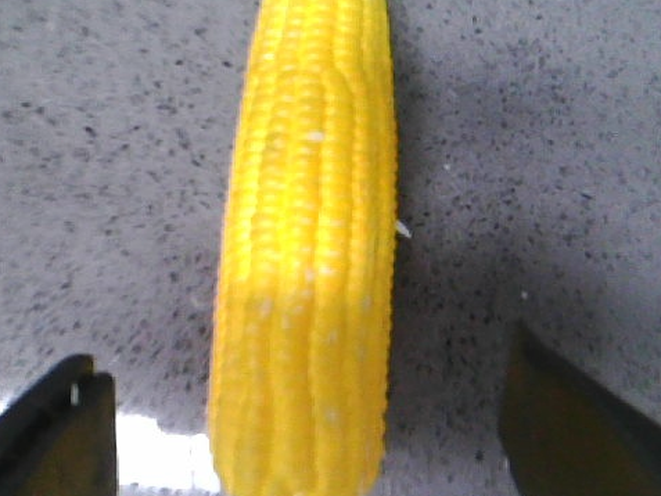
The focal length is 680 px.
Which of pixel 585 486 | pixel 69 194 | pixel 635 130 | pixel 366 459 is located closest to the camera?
pixel 585 486

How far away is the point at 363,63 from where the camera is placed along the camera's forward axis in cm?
18.5

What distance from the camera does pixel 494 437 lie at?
8.71 inches

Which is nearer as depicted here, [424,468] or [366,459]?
[366,459]

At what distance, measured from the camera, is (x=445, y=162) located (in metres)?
0.23

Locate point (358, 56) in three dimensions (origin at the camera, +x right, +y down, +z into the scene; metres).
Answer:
(0.008, -0.052, 0.184)

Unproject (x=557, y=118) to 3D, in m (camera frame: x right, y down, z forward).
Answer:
(0.076, -0.043, 0.232)

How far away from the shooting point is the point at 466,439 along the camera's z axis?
0.722ft

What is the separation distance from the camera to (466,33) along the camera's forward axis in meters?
0.23

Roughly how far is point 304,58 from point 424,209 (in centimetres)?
6.9

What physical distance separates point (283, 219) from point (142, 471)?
0.309 feet

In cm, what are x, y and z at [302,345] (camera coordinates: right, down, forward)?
(-0.7, 2.4, 16.8)

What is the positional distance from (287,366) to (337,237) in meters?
0.03

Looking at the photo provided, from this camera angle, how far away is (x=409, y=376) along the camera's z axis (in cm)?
22.0

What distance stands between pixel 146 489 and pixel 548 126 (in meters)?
0.17

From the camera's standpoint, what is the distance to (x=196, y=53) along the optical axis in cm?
22.0

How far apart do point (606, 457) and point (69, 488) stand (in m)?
0.07

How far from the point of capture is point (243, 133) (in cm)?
18.7

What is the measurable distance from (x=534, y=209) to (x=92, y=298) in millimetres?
145

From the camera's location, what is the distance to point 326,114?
17.8cm

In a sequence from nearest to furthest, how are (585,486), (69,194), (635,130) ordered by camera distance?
(585,486) < (69,194) < (635,130)

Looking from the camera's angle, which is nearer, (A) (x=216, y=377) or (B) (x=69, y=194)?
(A) (x=216, y=377)
